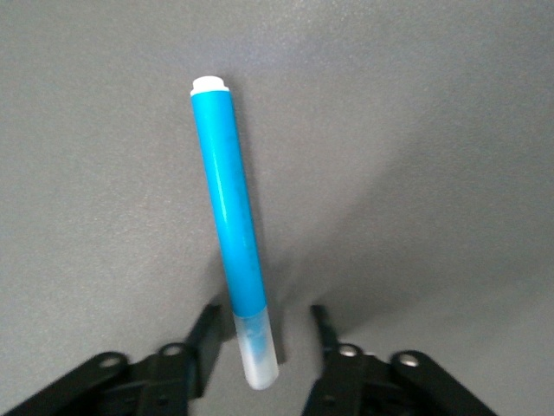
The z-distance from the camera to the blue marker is 125 millimeters.
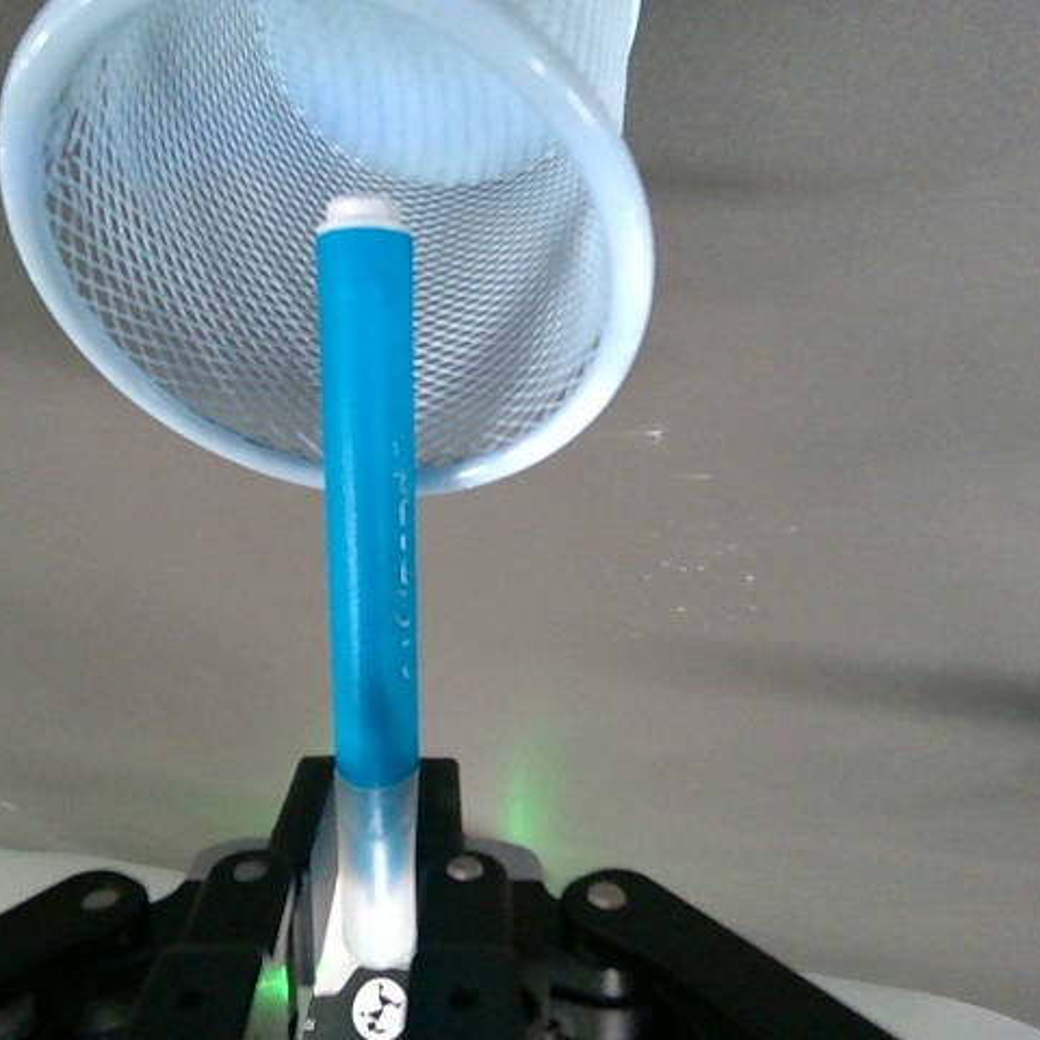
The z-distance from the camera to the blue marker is 125 millimeters.
